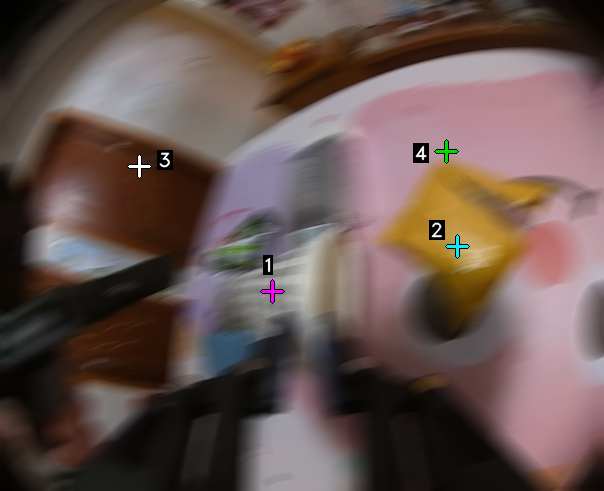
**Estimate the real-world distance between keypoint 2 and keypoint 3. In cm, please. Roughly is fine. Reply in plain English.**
The direct distance between keypoint 2 and keypoint 3 works out to 217 centimeters.

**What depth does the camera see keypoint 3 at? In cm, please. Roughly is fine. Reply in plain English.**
In camera coordinates, keypoint 3 has a depth of 148 centimeters.

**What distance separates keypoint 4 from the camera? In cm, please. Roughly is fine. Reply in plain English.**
The photo places keypoint 4 at a depth of 12 centimeters.

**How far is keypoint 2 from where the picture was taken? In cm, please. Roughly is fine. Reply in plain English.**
The camera sees keypoint 2 at a depth of 9 centimeters.

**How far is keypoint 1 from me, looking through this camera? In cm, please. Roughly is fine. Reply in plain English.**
From the look of it, keypoint 1 is 14 centimeters from the camera.

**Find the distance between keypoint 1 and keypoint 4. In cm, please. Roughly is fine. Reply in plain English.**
The actual distance between keypoint 1 and keypoint 4 is close to 15 centimeters.

